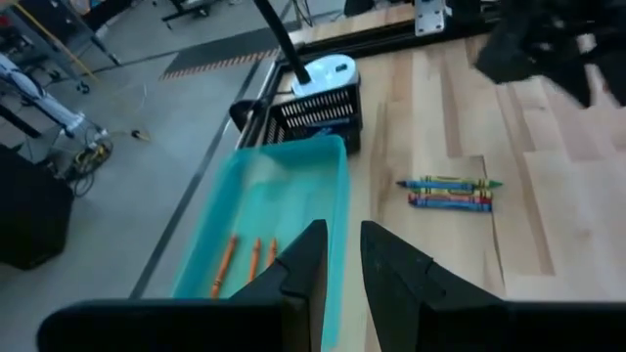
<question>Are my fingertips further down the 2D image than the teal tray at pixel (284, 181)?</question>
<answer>yes</answer>
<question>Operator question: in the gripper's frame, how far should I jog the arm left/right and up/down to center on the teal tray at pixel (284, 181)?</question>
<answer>left: 6.0 cm, down: 11.4 cm</answer>
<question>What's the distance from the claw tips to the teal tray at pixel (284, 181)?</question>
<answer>38.1 cm</answer>
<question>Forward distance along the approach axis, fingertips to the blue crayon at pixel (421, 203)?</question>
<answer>25.2 cm</answer>
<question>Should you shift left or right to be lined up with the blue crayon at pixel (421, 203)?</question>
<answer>right</answer>
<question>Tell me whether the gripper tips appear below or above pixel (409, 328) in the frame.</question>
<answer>above</answer>
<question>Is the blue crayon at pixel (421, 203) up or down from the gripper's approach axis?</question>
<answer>down</answer>
